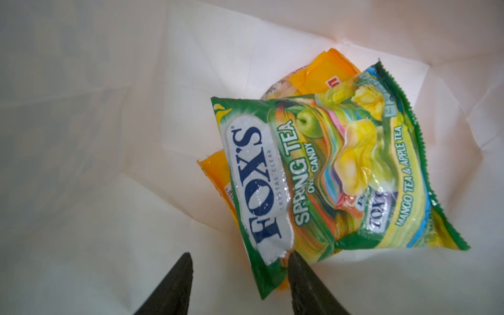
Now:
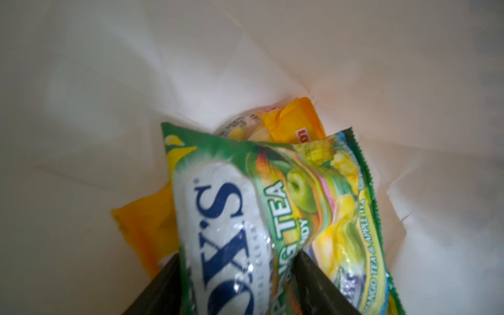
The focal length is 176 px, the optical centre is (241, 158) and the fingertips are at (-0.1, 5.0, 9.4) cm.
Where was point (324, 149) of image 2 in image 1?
[347, 88]
